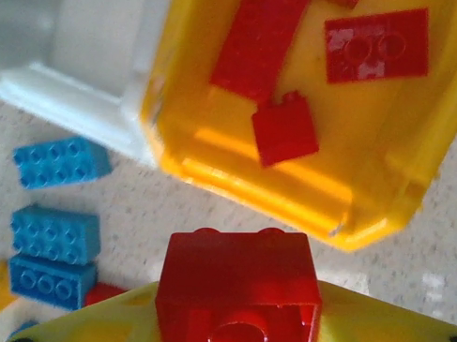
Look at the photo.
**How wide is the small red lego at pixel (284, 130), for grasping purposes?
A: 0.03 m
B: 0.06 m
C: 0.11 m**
A

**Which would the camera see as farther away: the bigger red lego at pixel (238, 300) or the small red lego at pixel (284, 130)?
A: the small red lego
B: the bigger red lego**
A

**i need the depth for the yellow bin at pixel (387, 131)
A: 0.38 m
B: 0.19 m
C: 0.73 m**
B

